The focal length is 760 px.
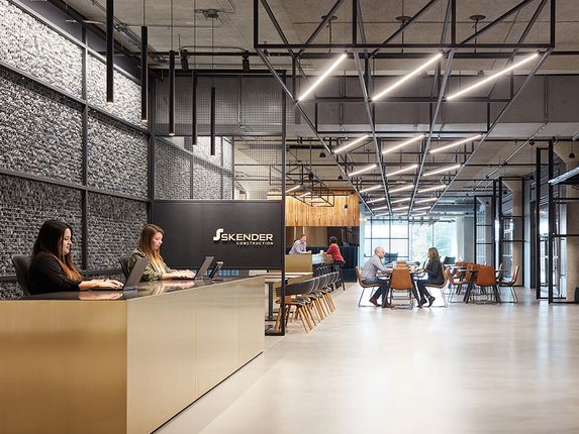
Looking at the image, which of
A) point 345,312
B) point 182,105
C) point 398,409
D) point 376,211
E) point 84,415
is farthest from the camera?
point 376,211

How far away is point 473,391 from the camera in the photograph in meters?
6.30

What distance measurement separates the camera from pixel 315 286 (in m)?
12.3

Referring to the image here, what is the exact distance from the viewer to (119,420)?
441 cm

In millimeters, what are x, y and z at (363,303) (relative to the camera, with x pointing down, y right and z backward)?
(1955, 1670, -17200)

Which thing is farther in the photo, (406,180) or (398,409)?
(406,180)

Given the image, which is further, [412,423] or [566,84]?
[566,84]

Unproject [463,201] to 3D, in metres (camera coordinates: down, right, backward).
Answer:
(-0.77, 8.51, -37.02)

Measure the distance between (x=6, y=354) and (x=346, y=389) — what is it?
2953 millimetres

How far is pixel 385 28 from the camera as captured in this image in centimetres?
803

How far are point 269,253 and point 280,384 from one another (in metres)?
4.06

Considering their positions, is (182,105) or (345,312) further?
(345,312)

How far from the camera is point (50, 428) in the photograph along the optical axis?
4410 millimetres

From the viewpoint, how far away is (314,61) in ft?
34.9

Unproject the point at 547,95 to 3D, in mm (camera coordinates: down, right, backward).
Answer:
(-1928, 4078, -11909)

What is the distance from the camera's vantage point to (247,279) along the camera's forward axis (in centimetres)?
802

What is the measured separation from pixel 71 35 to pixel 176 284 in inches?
144

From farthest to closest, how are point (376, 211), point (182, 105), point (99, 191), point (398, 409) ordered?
point (376, 211) > point (182, 105) > point (99, 191) > point (398, 409)

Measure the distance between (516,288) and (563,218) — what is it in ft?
20.1

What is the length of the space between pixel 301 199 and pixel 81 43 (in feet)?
58.4

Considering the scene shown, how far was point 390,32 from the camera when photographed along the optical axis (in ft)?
26.9

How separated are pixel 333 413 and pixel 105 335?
6.13ft

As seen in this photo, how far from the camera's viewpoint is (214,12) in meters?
8.94
